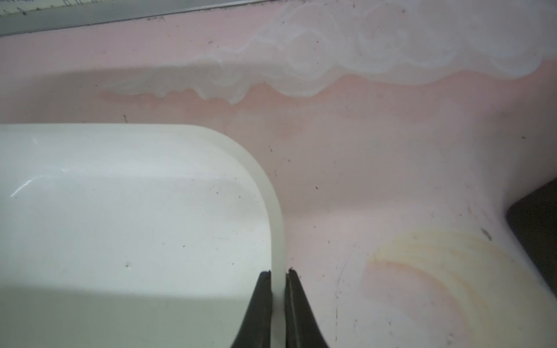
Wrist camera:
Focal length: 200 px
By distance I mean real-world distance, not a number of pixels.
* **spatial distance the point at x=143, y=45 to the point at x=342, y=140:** 191 mm.
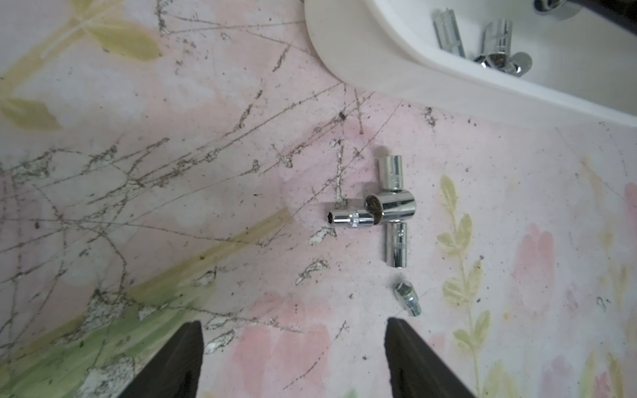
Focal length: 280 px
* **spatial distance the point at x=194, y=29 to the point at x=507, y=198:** 245 mm.
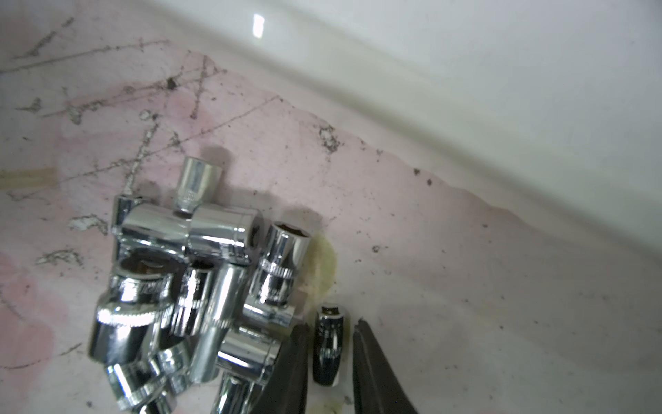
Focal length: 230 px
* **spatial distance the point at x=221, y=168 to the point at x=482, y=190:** 109 mm.
